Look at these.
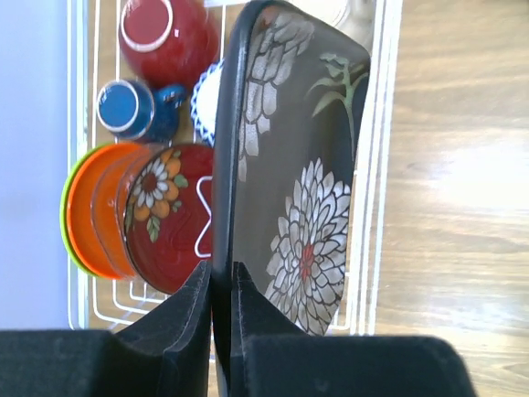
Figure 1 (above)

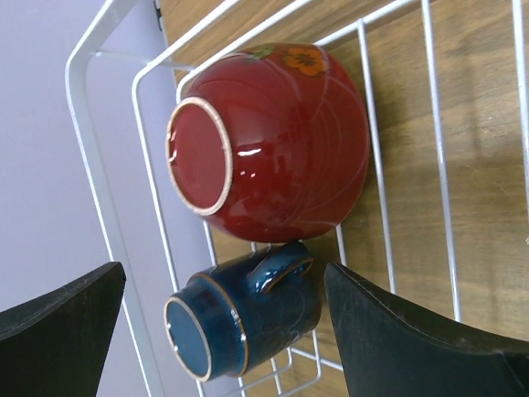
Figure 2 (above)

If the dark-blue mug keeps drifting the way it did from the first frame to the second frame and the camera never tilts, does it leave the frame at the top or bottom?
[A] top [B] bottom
[B]

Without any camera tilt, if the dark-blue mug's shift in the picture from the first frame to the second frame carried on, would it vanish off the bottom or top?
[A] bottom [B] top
[A]

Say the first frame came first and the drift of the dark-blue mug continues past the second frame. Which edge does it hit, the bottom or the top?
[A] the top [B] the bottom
[B]

